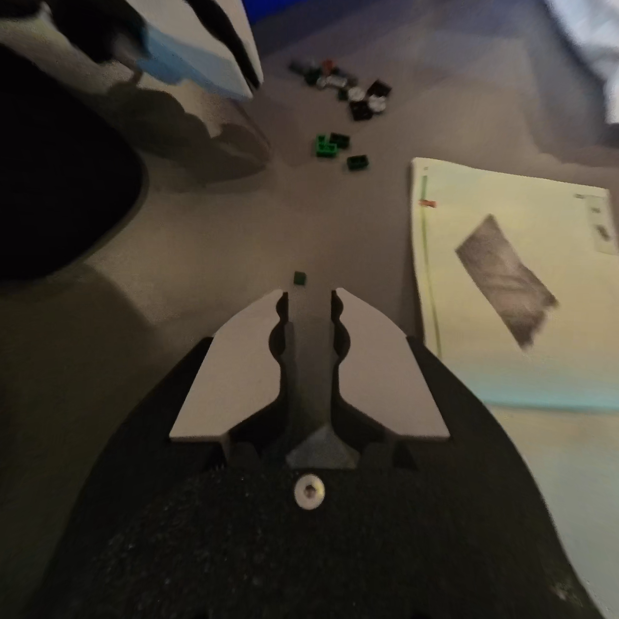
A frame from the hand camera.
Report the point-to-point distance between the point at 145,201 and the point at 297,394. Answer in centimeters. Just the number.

17.5

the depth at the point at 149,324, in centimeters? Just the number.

17.0

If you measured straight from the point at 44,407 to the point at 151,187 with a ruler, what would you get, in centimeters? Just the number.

15.8

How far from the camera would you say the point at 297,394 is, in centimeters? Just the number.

16.7

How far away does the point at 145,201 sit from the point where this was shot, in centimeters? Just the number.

18.9

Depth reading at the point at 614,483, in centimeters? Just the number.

16.9

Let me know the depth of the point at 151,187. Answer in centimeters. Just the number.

19.1

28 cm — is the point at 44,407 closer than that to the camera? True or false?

true

